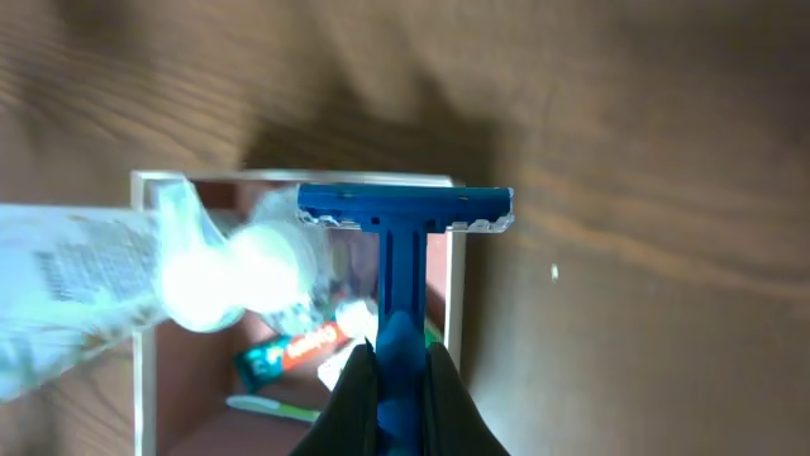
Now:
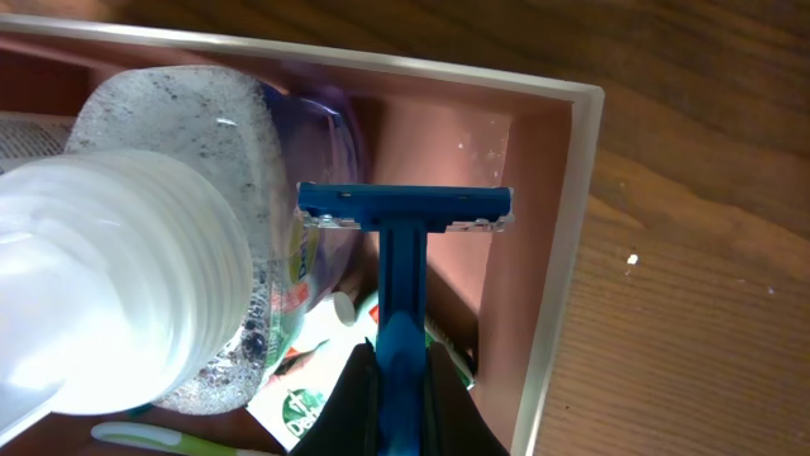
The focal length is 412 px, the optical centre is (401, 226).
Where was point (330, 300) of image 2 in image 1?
[362, 301]
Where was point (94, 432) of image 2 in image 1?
[228, 401]
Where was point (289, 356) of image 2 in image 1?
[340, 340]
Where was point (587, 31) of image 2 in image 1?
[503, 138]
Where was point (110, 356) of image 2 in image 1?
[272, 286]
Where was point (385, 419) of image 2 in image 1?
moved
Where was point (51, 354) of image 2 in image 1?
[258, 282]
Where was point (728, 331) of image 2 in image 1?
[630, 319]
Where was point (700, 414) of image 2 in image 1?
[624, 382]
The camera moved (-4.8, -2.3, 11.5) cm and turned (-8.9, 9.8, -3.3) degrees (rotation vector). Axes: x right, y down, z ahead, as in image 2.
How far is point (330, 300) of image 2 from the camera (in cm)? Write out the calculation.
Same point in image 1: (362, 301)
Lens distortion: small
Without the rotation = (362, 301) rotated by (8.9, -9.8, 3.3) degrees = (288, 233)
Shift in y = 233 - 300 = -67 px
Pixels from centre = 233 - 226 = 7 px
Depth = (focal length · move down - pixels from centre · move ahead) / shift = (412 · (-2.3) - 7 · 11.5) / (-67) = (-947.6 - 80.5) / (-67) = -1028.1 / (-67) = 15.3 cm
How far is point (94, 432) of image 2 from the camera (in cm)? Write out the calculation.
Same point in image 1: (228, 401)
Lens distortion: small
Without the rotation = (228, 401) rotated by (8.9, -9.8, 3.3) degrees = (141, 329)
Shift in y = 329 - 432 = -103 px
Pixels from centre = 329 - 226 = 103 px
Depth = (focal length · move down - pixels from centre · move ahead) / shift = (412 · (-2.3) - 103 · 11.5) / (-103) = (-947.6 - 1184.5) / (-103) = -2132.1 / (-103) = 20.7 cm
